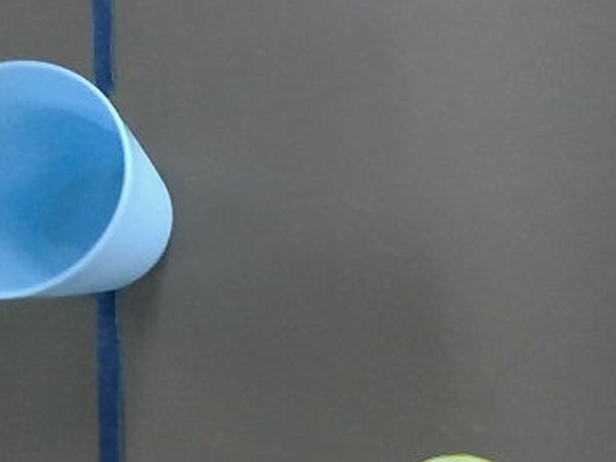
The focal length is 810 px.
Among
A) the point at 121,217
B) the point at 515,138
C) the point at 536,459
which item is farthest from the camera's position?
the point at 515,138

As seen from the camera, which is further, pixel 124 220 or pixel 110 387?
pixel 110 387

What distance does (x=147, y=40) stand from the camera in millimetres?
360

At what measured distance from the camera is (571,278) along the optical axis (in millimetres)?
319

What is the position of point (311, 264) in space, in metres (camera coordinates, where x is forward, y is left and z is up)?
(0.334, -0.002, -0.013)

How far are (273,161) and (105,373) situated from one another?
0.11 m

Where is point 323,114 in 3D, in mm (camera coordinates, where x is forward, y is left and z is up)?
(344, -7, 50)

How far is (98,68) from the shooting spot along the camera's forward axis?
36.1cm

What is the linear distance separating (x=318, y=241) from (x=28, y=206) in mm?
117

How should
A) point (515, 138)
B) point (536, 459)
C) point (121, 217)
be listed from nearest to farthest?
point (121, 217) < point (536, 459) < point (515, 138)

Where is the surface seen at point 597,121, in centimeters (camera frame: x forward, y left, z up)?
(32.8, -12.2, 4.6)

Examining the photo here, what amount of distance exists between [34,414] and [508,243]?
0.659 ft

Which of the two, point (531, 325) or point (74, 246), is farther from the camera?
point (74, 246)

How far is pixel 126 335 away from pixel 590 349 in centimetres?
18.6

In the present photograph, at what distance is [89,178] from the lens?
34.8cm

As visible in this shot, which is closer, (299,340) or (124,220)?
(124,220)

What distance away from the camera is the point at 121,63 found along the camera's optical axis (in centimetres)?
36.0

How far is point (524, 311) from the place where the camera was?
1.049 feet

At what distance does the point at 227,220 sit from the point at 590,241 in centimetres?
15.0

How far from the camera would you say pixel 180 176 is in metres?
0.35

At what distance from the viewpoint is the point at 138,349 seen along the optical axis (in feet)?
1.11

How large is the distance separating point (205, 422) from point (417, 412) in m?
0.08

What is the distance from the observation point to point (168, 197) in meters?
0.34
